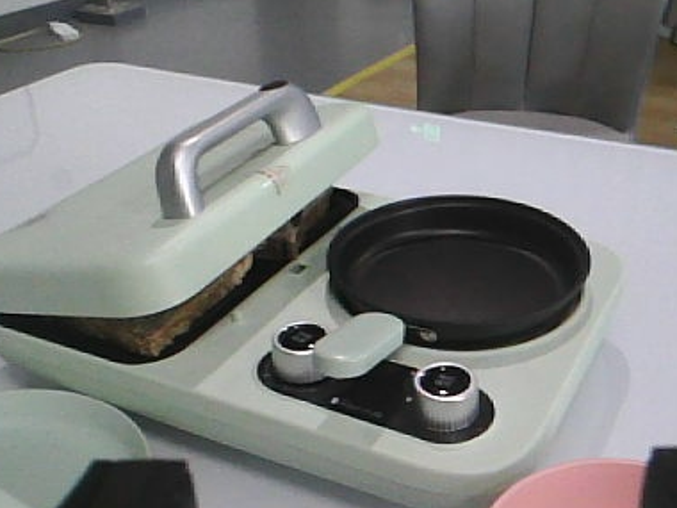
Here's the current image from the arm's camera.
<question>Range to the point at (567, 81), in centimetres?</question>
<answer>174.9 centimetres.</answer>
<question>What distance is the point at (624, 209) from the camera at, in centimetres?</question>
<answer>75.6 centimetres.</answer>
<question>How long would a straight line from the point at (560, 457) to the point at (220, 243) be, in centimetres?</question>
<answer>22.4 centimetres.</answer>
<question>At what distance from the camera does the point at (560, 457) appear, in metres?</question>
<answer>0.487 metres.</answer>
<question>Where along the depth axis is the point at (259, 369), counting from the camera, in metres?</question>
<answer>0.476 metres.</answer>
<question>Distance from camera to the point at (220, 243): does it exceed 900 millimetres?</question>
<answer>No.</answer>
